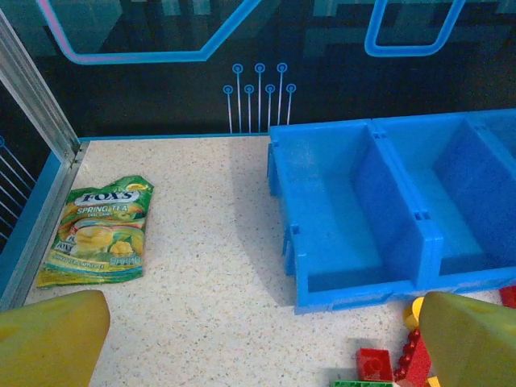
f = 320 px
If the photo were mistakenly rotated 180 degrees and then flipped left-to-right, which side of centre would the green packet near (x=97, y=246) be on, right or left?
left
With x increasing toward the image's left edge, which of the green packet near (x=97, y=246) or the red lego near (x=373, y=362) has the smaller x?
the red lego
